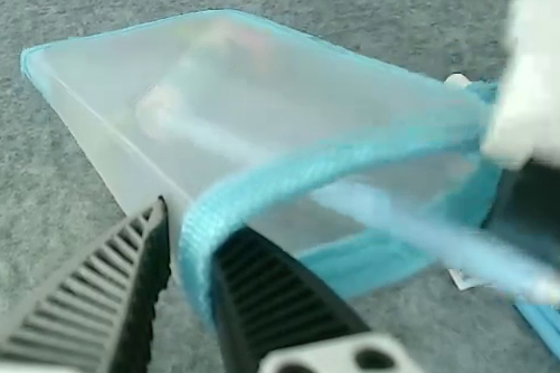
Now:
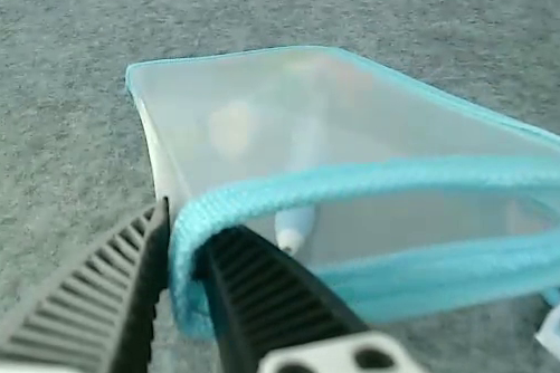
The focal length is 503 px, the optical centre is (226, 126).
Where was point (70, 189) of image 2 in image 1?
out of view
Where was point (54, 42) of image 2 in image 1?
out of view
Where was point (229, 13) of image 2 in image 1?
out of view
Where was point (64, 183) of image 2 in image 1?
out of view
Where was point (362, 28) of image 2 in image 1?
out of view
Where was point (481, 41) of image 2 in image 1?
out of view
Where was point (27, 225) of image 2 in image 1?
out of view
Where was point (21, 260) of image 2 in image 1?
out of view
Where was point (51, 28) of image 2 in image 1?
out of view
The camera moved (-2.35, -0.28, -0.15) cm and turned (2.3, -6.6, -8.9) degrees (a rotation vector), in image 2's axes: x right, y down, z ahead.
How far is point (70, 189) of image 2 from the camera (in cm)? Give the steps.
Same point in image 1: out of view, so can't triangulate
Depth by eye ≈ 24.1 cm
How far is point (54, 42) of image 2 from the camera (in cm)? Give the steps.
Same point in image 1: out of view, so can't triangulate
Depth by eye ≈ 32.3 cm
